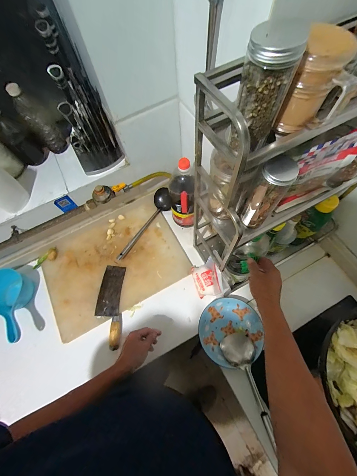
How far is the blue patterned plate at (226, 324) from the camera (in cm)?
65.9
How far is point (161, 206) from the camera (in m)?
0.772
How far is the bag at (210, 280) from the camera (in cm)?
67.0
